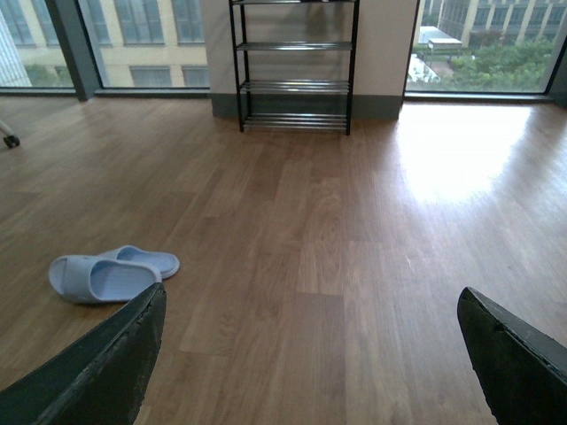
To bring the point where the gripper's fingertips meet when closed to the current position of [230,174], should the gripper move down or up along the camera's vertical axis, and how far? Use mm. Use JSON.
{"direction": "up", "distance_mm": 173}

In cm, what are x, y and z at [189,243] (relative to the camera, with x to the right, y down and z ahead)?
(-24.8, 7.1, 92.3)

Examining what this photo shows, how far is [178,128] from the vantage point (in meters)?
1.69

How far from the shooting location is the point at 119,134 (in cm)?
162.8

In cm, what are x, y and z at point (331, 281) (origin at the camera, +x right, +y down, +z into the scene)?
(10.9, 14.6, 80.0)

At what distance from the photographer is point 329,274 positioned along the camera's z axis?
82.0 centimetres

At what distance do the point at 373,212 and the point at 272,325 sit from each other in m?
0.51

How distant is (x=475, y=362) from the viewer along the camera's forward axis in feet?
0.29

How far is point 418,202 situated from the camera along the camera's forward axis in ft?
3.63

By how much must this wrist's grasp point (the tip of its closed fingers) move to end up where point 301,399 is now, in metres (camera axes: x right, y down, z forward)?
(0.021, 0.277, 0.474)

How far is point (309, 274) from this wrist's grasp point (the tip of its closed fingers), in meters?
0.73

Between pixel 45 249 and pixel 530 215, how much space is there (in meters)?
1.36

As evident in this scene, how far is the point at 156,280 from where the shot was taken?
29.87 inches

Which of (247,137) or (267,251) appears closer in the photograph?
(267,251)

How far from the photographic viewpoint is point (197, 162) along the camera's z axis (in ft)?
4.47

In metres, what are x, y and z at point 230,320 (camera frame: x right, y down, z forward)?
(-0.106, 0.210, 0.708)

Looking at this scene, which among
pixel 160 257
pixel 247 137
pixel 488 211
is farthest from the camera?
pixel 247 137

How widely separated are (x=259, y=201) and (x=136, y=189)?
41.9 centimetres

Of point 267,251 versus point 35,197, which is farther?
point 35,197

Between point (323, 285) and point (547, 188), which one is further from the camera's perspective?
point (547, 188)

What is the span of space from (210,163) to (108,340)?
52.22 inches

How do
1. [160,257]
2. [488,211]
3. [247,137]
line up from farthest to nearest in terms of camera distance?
[247,137] > [488,211] > [160,257]

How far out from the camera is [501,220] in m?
1.01

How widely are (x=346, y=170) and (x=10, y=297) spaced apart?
105.1 centimetres

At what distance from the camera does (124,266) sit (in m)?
0.75

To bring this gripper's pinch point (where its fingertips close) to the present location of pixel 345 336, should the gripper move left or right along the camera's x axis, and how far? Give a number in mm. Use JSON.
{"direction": "right", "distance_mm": 109}

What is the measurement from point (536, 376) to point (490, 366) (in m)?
0.01
